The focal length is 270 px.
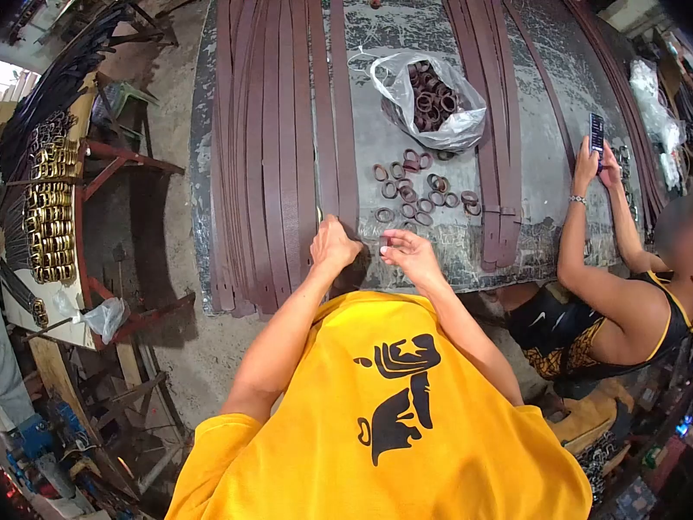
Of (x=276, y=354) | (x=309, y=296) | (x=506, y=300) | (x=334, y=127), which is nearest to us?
(x=276, y=354)

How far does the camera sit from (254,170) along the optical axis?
495 millimetres

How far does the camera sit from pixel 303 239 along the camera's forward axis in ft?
1.669

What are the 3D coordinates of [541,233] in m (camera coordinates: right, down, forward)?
(0.461, -0.066, 0.506)

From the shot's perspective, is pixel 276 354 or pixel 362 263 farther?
pixel 362 263

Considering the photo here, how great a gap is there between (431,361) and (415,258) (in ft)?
0.589

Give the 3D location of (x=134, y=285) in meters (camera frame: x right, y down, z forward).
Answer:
(-1.324, 0.150, 1.278)

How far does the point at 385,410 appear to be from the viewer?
22.5cm

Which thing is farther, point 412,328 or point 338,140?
point 338,140

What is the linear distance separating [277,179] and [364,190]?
174 mm

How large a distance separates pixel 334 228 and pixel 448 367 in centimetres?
28.9

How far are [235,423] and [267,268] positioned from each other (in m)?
0.335

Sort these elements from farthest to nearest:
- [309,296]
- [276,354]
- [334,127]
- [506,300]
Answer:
[506,300], [334,127], [309,296], [276,354]

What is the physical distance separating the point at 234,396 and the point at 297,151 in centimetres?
44.6

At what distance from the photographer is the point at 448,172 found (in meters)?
0.504

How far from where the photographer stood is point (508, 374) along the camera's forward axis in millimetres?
321

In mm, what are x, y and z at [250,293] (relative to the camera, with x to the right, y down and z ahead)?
(-194, 68, 516)

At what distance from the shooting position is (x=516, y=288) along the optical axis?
26.05 inches

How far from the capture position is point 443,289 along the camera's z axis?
38.9cm

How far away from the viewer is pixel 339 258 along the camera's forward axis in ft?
1.379

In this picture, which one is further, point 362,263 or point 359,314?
point 362,263

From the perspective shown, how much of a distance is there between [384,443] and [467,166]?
526 millimetres

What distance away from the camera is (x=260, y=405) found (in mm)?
277
